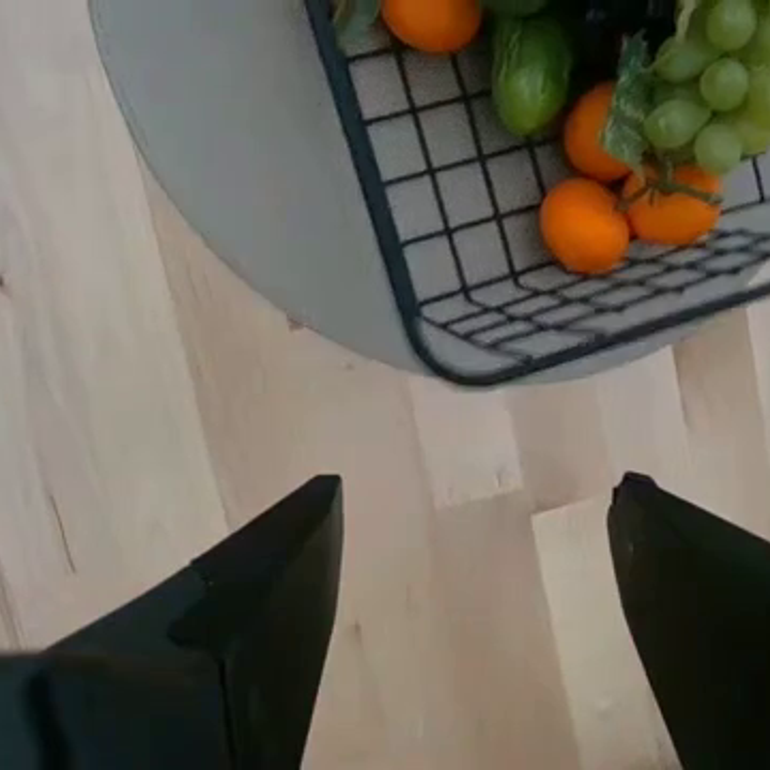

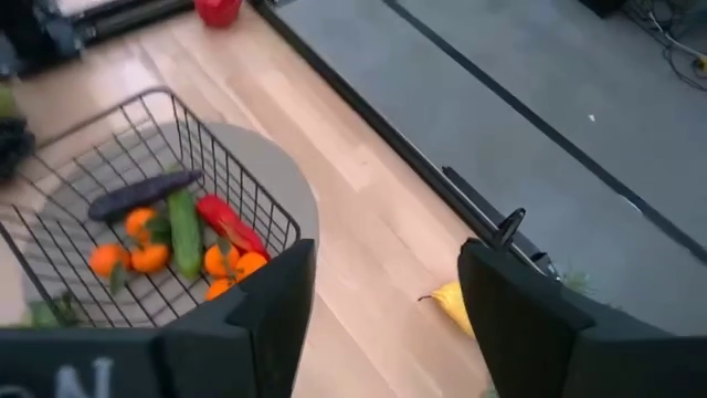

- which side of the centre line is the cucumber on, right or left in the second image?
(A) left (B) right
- A
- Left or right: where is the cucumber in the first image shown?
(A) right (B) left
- A
